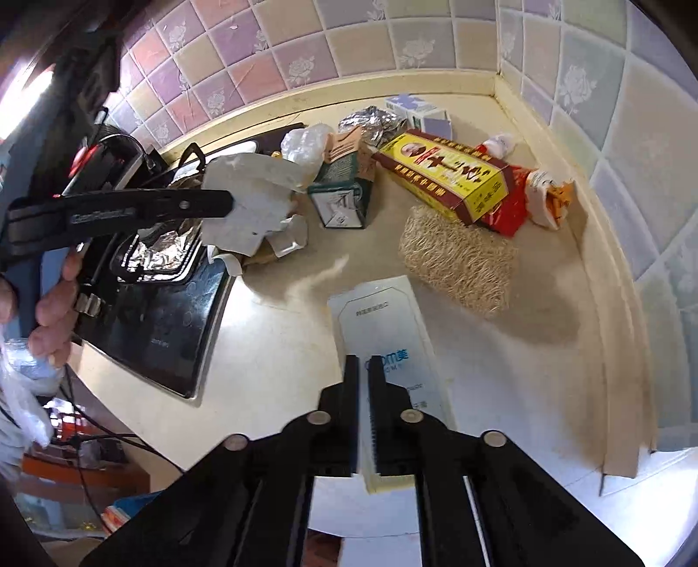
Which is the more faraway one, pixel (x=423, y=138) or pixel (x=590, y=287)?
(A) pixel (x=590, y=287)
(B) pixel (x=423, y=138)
(B) pixel (x=423, y=138)

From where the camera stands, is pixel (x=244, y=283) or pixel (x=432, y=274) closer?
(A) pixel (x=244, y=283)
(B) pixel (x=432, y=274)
(B) pixel (x=432, y=274)

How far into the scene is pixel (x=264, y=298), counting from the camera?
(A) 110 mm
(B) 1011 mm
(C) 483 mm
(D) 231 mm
(D) 231 mm

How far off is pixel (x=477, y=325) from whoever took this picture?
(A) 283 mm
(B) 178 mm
(B) 178 mm

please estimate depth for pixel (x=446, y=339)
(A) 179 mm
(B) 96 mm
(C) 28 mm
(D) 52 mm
(A) 179 mm

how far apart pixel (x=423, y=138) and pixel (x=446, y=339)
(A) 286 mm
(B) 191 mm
(B) 191 mm

